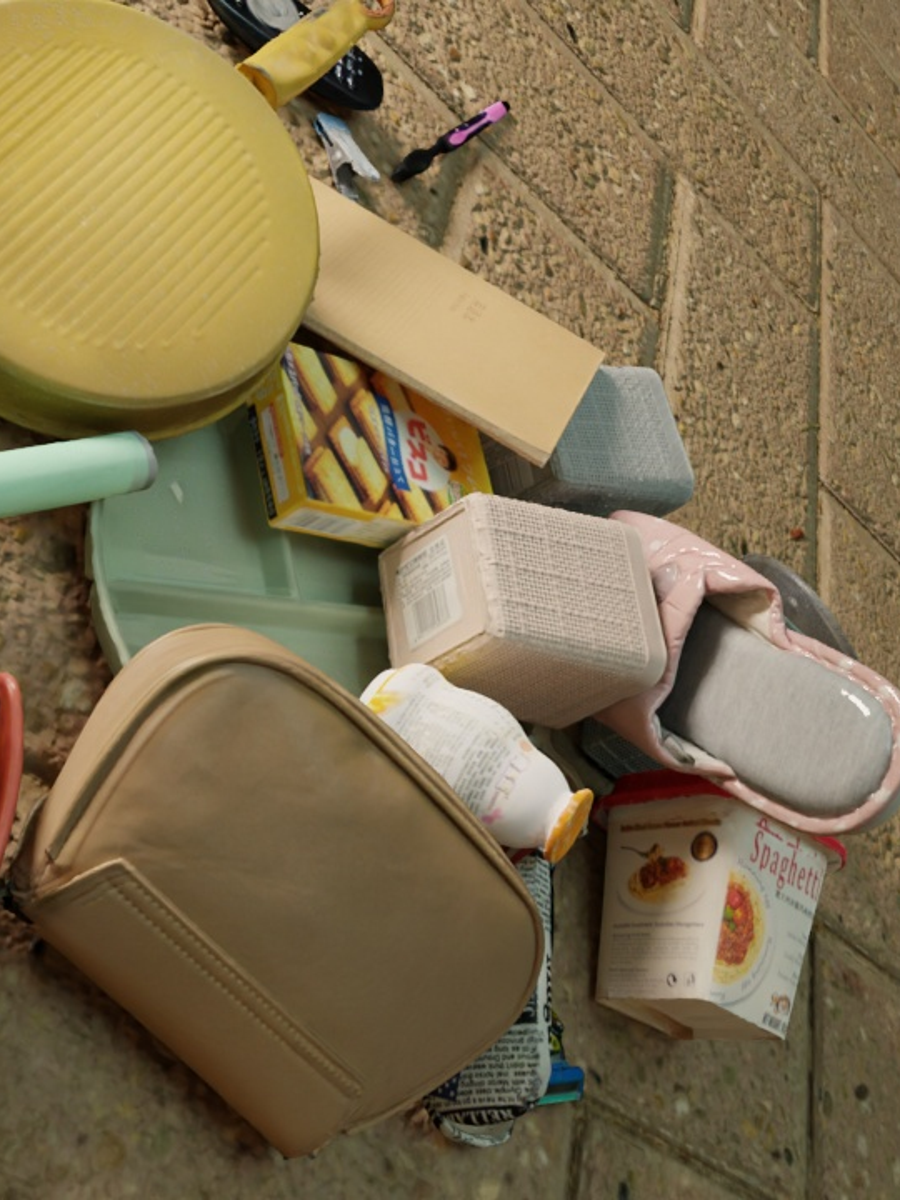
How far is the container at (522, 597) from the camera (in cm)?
75.1
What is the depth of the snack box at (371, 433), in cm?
76.1
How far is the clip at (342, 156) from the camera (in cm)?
89.5
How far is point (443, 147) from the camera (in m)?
0.999
